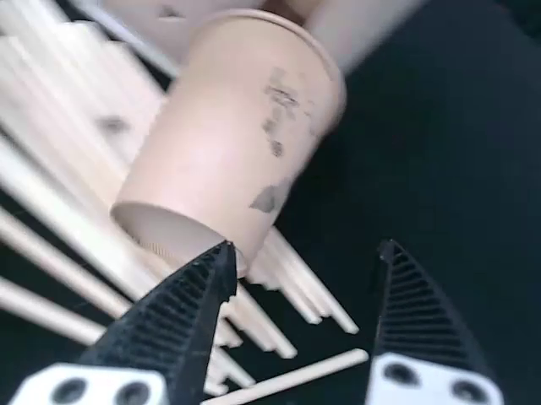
Q1. Tell me how far into the scene pixel (x=511, y=224) sits, measured from the camera.
A1. Close to 26.6 cm.

Q2. Tell me how far into the scene pixel (x=473, y=316) sits, measured from the camera.
A2. Maybe 23.0 cm.

Q3. As seen in the photo, which lies farther from the camera: pixel (x=106, y=298) or pixel (x=325, y=314)?
A3. The farther one is pixel (x=325, y=314).

Q4. Check if pixel (x=20, y=366) is closer to camera than pixel (x=312, y=315).
A4. Yes

